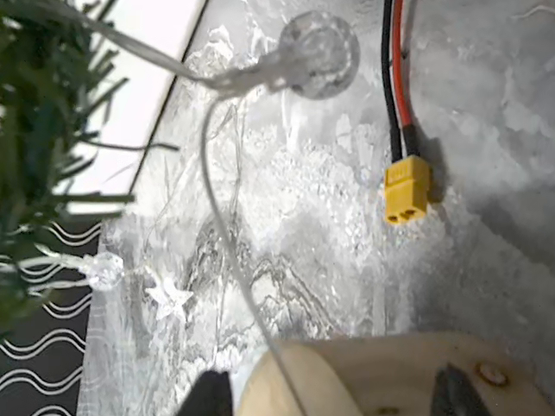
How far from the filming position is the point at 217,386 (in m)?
0.097

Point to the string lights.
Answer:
(318,53)

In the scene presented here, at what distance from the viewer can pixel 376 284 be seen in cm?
20.5

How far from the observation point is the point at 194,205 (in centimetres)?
40.9

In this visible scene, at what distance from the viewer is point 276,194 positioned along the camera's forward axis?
0.286 metres

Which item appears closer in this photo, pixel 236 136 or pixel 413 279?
pixel 413 279

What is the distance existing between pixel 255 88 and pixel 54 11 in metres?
0.218

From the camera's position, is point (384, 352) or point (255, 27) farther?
point (255, 27)

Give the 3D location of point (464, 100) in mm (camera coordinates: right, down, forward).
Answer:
(56, -30, 165)

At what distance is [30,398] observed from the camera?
2.598 ft

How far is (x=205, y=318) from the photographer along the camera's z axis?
36.4cm

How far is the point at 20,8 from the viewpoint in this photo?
103mm

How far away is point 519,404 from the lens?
13.3cm

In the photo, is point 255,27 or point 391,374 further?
point 255,27

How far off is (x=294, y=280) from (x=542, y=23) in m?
0.154

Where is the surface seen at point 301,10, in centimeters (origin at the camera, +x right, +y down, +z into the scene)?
(1.2, -9.0, 27.1)

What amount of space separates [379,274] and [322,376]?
0.073m

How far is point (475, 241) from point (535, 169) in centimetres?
2.8
